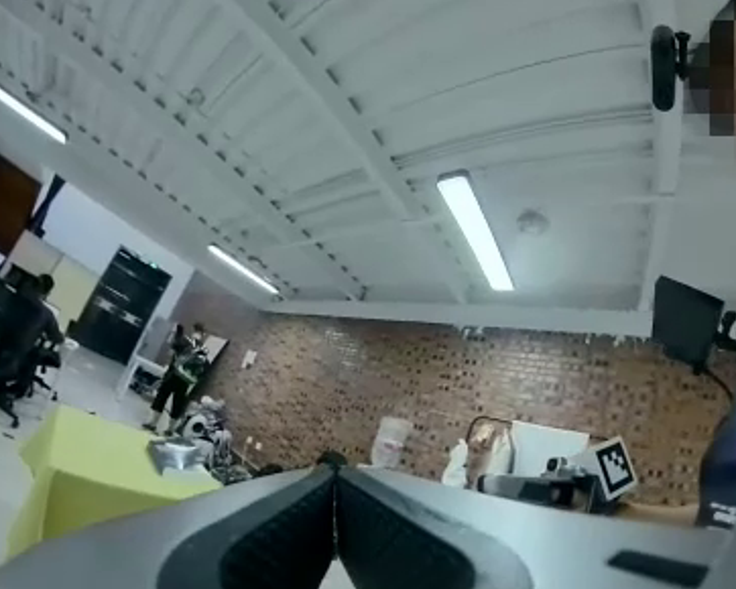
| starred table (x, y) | no starred table in this image |
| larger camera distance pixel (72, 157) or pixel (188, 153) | pixel (72, 157) |
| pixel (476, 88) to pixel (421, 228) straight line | 1.2 metres |
